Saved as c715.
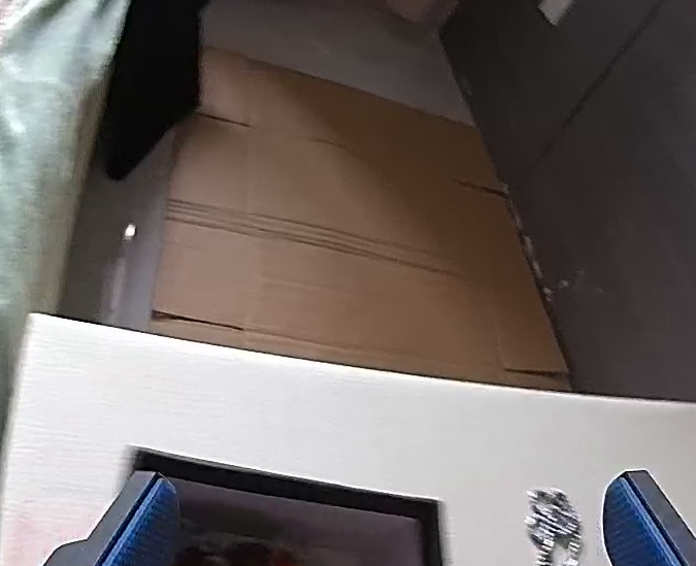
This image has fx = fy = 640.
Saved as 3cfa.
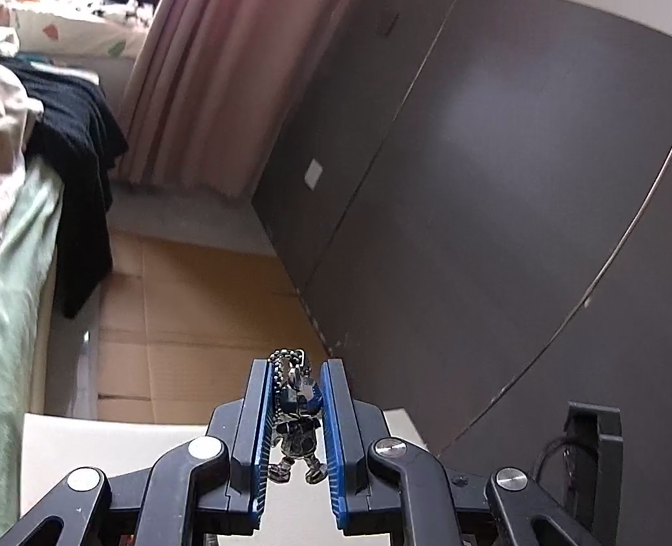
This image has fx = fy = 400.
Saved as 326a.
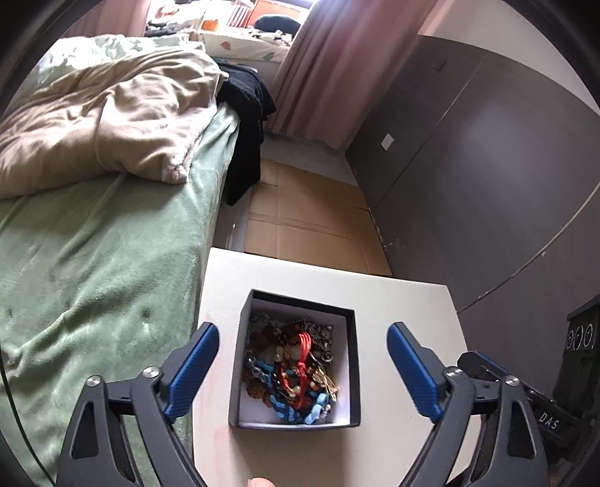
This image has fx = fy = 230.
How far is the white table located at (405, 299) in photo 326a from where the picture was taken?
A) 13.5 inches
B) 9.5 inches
A
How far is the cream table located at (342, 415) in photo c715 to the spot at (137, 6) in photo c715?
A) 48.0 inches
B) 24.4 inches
B
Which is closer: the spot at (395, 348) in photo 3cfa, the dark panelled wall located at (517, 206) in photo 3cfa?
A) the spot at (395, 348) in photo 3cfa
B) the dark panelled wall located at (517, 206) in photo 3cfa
B
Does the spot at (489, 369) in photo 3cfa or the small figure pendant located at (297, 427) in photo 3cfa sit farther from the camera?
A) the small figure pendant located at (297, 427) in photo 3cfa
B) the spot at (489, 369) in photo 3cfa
B
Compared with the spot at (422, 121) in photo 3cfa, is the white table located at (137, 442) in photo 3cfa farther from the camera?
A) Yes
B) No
B
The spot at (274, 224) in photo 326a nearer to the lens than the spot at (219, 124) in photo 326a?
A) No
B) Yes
A
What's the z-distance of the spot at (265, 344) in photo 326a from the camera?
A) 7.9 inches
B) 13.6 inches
A
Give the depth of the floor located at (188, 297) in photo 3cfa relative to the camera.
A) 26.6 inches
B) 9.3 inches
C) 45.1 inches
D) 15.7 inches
C
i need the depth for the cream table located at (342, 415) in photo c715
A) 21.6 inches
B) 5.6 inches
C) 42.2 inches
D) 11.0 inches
D
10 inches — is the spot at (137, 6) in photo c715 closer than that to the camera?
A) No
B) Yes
A
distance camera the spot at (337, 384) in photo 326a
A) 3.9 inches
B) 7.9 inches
B
